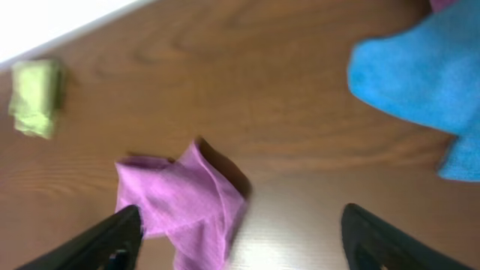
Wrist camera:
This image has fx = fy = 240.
To line the gripper up with the blue cloth at (414, 70), it needs to move 7.7 in right.
Right now, the soft orchid-purple microfibre cloth at (190, 203) is 12.7 in from the gripper tips.
In end-effector coordinates, the vertical delta from the gripper's pointing axis to the blue cloth at (414, 70) is 1.0 in up.
Moving straight along its axis, the tool tip reaches the level of the blue cloth at (414, 70) after 8.0 in.
